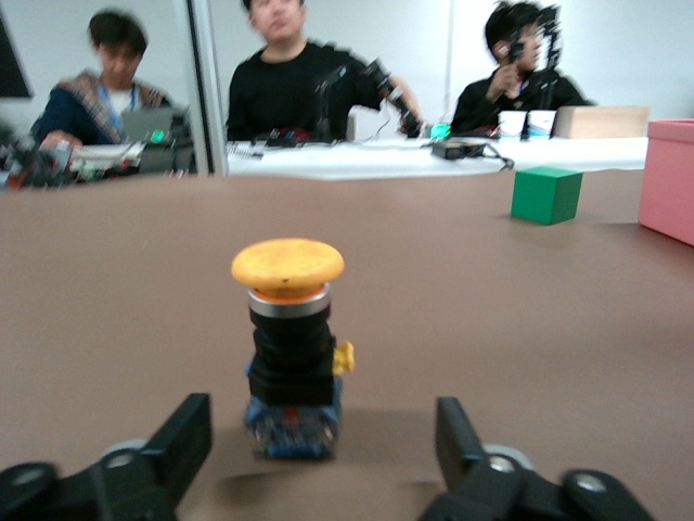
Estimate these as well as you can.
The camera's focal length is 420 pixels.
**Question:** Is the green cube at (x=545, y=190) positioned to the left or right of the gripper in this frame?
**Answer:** right

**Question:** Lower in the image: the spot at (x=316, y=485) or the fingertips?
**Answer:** the spot at (x=316, y=485)

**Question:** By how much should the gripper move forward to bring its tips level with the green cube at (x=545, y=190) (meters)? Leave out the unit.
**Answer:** 0.270

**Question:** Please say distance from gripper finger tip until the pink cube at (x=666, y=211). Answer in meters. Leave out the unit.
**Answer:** 0.394

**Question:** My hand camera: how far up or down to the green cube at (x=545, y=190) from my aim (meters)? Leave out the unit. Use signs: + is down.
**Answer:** -0.114

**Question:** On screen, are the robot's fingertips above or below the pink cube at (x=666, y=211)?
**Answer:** below

